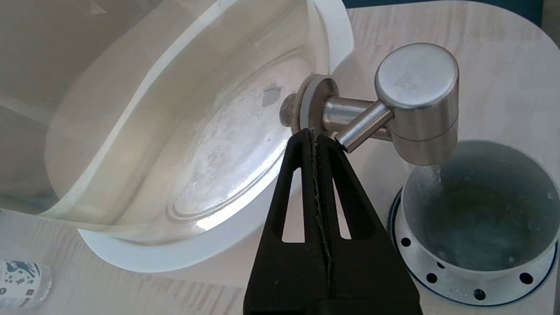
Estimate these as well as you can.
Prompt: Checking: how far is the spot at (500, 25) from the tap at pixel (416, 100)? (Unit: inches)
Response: 14.6 inches.

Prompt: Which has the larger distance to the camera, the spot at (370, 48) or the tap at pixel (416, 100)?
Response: The spot at (370, 48).

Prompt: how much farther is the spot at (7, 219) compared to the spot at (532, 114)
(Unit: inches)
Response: 15.5 inches.

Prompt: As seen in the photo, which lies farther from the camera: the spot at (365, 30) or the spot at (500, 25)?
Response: The spot at (365, 30).

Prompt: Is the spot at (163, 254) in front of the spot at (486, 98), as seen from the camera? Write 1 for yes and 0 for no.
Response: 1

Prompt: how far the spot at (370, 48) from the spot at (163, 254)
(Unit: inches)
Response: 16.0 inches.

